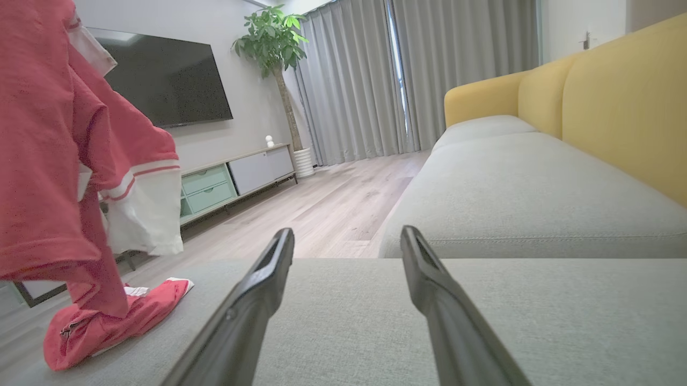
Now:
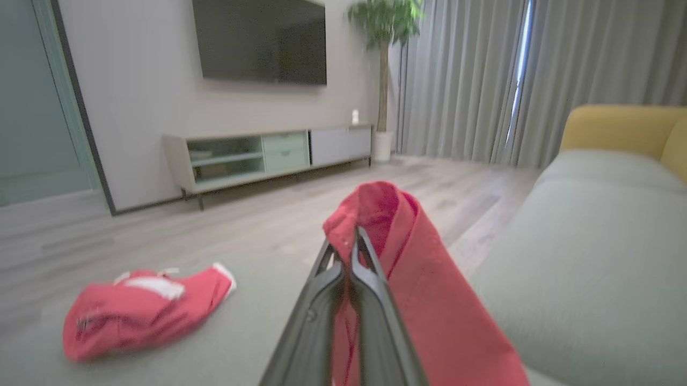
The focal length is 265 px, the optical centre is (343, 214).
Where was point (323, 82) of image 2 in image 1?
[228, 116]
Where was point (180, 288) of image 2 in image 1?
[145, 288]
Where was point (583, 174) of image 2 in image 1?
[460, 139]
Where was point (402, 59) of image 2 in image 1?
[298, 80]
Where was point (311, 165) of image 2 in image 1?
[239, 195]
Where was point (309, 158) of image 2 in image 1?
[235, 189]
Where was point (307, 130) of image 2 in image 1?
[224, 162]
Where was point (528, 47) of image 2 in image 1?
[400, 51]
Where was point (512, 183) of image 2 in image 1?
[420, 164]
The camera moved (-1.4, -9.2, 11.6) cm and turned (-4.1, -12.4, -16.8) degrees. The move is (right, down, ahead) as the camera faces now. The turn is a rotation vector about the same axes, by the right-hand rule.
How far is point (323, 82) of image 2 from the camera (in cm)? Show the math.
Same point in image 1: (228, 116)
Lens distortion: small
Corrected for the turn = (228, 116) rotated by (4.1, 12.4, 16.8) degrees = (322, 80)
Parallax in y = 80 − 82 = -2 px, too small to triangulate
Depth by eye ≈ 259.8 cm
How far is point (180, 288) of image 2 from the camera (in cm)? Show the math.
Same point in image 1: (145, 288)
Lens distortion: small
Corrected for the turn = (145, 288) rotated by (4.1, 12.4, 16.8) degrees = (216, 216)
Parallax in y = 216 − 288 = -72 px
Pixels from centre = 216 − 214 = 2 px
Depth = (focal length × move down − pixels from centre × move ahead) / parallax = (265 × (-9.2) − 2 × 11.6) / (-72) = (-2438 − 23.2) / (-72) = -2461.2 / (-72) = 34.2 cm
